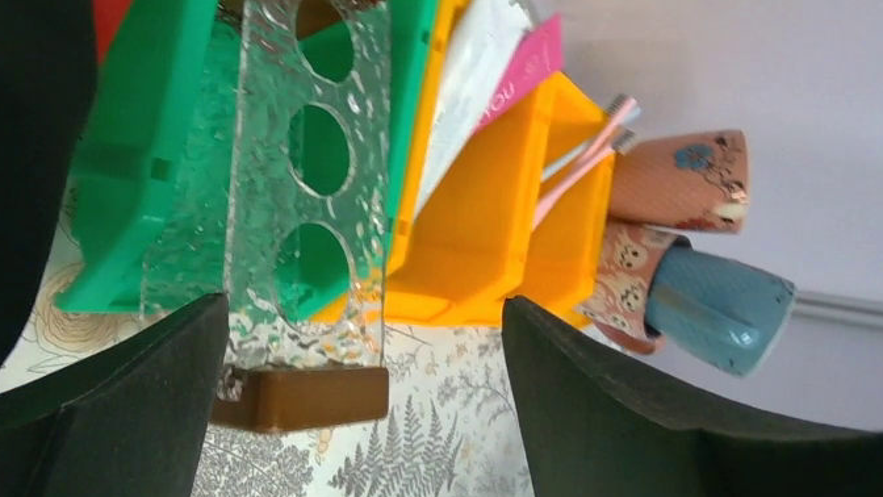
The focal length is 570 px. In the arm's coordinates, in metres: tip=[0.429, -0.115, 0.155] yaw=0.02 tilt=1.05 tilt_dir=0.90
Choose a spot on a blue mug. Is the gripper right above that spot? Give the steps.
Blue mug: at (718, 301)
Spot straight below the gripper: (257, 280)
Error right in the picture ≈ 0.347 m
Error up in the picture ≈ -0.063 m
Picture right, in the arm's axes = (cos(yaw), sin(yaw)) = (cos(0.02), sin(0.02)) = (1.000, 0.020)
Picture up, in the arm's axes = (-sin(yaw), cos(yaw)) = (-0.020, 1.000)
Move = error right × picture right + error up × picture up = 0.347 × (1.000, 0.020) + (-0.063) × (-0.020, 1.000) = (0.348, -0.056) m
Goal = tip + move = (0.429, -0.115) + (0.348, -0.056) = (0.777, -0.171) m
Length of the move = √(0.348² + (-0.056)²) = 0.352 m
Lined up (within 0.02 m)? 0.352 ≥ 0.02, so no
